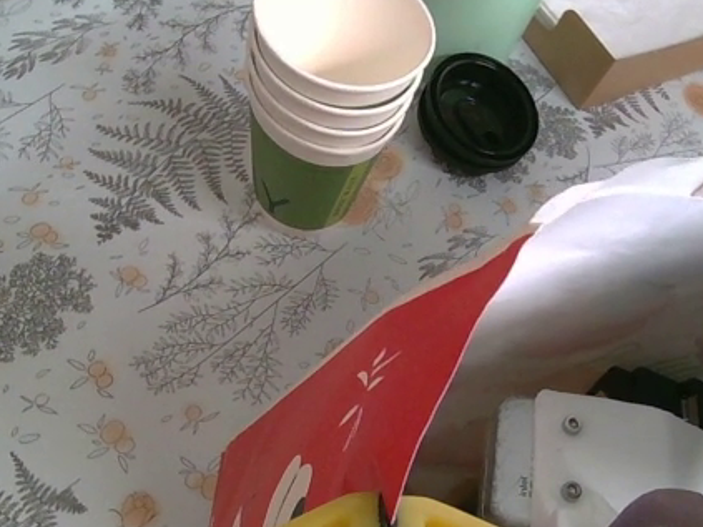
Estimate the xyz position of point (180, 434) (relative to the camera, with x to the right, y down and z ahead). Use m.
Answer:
(-0.094, 0.095, 0.357)

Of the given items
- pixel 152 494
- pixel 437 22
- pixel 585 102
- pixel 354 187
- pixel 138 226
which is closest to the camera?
pixel 152 494

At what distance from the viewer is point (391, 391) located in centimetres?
10.6

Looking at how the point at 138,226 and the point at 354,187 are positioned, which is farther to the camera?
the point at 138,226

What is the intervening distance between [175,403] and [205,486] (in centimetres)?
5.0

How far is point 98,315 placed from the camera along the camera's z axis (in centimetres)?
38.0

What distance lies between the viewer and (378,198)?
0.459 m

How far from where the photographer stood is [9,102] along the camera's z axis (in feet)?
1.429

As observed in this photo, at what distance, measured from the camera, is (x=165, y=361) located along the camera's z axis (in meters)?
0.374

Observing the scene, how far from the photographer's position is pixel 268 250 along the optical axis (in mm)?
422

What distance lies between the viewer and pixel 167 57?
18.93 inches

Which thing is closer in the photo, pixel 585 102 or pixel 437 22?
pixel 437 22

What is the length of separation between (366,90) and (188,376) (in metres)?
0.191

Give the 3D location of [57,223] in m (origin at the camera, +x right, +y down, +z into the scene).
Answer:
(-0.179, -0.024, 0.402)

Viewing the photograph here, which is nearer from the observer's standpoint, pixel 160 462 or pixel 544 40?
pixel 160 462

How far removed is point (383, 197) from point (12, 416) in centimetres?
26.6

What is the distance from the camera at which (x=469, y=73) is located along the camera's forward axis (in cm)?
48.9

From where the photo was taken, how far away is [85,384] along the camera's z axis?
359mm

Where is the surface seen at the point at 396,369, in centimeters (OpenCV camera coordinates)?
(0.8, 1.8, 10.9)

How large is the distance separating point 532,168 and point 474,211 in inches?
2.77

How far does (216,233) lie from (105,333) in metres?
0.093

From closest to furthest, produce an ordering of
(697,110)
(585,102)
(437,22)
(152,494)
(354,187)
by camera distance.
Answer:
(152,494), (354,187), (437,22), (585,102), (697,110)

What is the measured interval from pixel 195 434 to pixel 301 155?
6.45 inches
